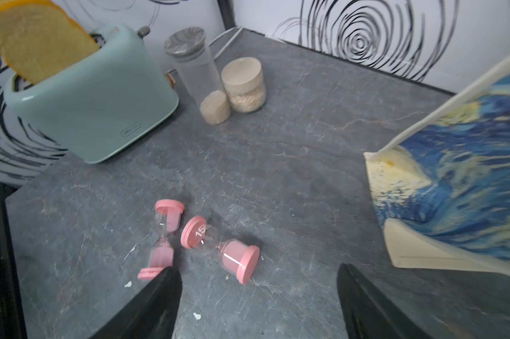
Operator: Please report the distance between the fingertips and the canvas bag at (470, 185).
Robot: 21.2 centimeters.
